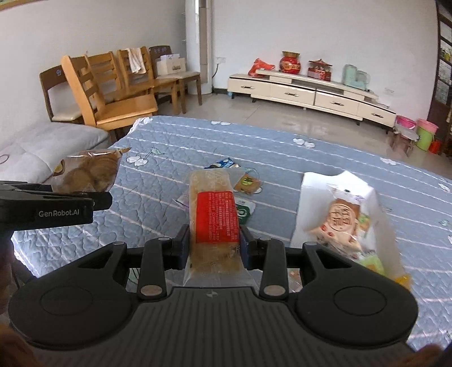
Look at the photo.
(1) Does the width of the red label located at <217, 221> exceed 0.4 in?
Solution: yes
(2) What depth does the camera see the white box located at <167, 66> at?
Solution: ~202.2 cm
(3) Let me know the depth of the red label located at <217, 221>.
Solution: ~12.9 cm
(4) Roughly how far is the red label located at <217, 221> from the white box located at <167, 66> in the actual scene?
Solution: ~237.0 cm
